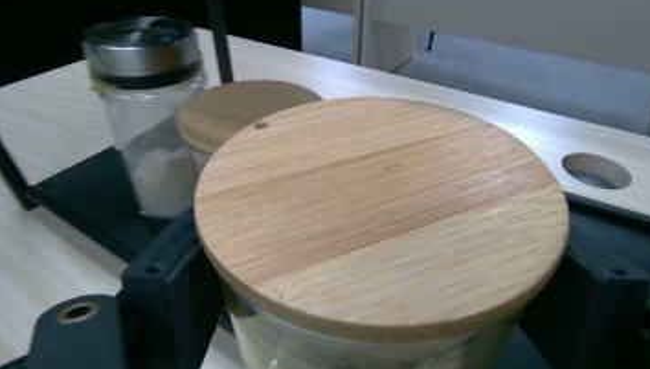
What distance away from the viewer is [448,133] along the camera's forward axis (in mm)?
103

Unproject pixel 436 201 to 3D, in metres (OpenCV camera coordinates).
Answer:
(0.022, 0.003, 0.080)

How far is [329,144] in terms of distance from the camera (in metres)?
0.10

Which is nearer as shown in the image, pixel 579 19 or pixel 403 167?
pixel 403 167

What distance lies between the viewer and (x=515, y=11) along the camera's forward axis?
1626 mm

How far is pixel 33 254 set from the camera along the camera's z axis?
27.2 cm

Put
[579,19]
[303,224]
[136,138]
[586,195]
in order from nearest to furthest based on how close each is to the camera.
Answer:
[303,224] < [136,138] < [586,195] < [579,19]

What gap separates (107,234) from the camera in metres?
0.28

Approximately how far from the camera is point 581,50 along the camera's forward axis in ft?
5.23

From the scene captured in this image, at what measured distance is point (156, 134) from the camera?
0.24m

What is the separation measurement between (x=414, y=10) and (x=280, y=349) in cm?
194.6

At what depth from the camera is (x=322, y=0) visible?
193.1 centimetres

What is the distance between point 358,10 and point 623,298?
1994mm

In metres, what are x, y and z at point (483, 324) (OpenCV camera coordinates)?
(0.025, 0.022, 0.061)

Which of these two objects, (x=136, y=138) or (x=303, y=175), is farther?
(x=136, y=138)

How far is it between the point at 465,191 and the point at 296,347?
0.149 ft

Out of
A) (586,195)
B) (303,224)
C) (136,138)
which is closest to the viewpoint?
(303,224)

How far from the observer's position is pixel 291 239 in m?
0.07

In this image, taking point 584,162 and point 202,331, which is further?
point 584,162

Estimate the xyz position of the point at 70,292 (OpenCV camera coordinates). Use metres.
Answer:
(-0.159, 0.068, 0.247)

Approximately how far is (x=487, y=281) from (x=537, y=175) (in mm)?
34

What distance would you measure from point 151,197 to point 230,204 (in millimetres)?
223

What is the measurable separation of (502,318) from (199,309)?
0.06m
